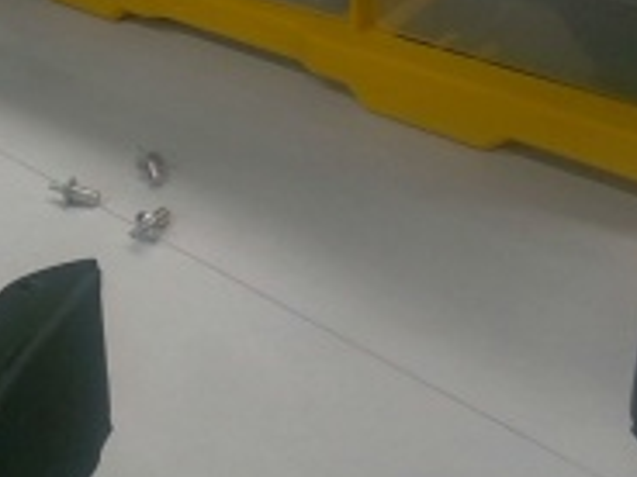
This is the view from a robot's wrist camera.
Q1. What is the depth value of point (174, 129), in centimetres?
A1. around 27.9 centimetres

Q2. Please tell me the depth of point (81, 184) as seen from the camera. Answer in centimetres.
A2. around 25.7 centimetres

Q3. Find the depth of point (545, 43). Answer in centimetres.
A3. around 23.5 centimetres

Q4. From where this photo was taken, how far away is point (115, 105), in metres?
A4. around 0.293 metres

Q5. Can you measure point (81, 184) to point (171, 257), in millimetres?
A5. around 53 millimetres

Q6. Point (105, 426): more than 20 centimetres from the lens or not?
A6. no

